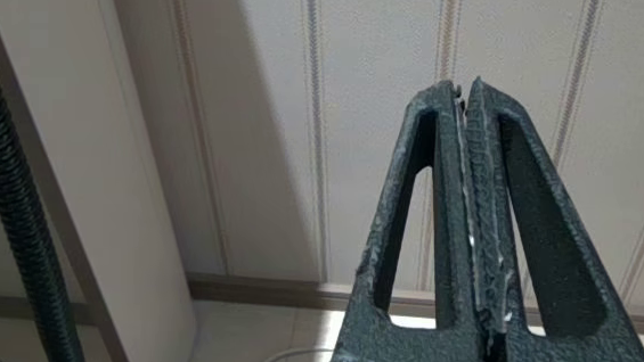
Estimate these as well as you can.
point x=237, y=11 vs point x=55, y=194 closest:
point x=55, y=194
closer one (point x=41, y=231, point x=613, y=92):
point x=41, y=231
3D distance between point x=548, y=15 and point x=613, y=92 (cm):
11
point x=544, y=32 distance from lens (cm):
63
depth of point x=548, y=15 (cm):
62
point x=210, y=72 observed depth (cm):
72
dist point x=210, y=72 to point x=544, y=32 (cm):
32
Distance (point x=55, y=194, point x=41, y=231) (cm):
6
